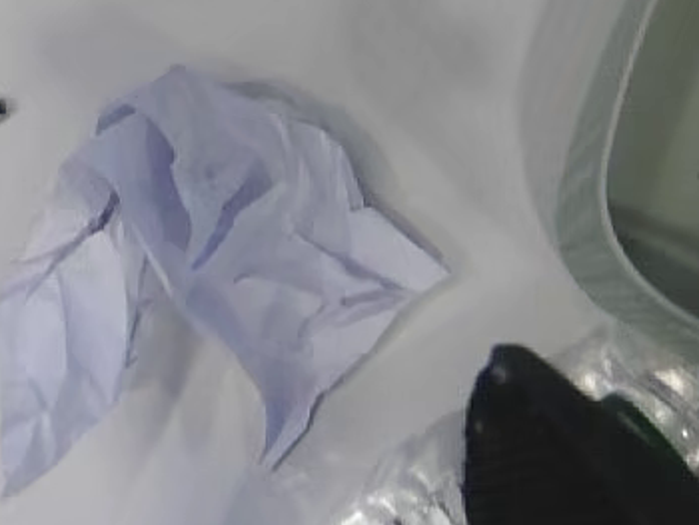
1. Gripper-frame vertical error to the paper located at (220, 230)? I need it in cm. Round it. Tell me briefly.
It's 7 centimeters down in the gripper's frame.
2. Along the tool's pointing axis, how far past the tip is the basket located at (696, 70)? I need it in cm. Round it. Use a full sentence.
The forward offset of the basket located at (696, 70) from the gripper's fingertips along the approach axis is 24 centimeters.
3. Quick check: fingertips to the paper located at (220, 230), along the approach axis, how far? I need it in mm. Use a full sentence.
To be level with the paper located at (220, 230), the gripper must still advance 166 millimeters.
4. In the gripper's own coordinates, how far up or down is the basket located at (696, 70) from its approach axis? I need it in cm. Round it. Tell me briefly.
You'd move 4 centimeters down.
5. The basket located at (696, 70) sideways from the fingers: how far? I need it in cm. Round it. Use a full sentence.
I need to move sideways to line up with the basket located at (696, 70), and the move is 18 centimeters to the right.
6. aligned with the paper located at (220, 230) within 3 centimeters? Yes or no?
No.
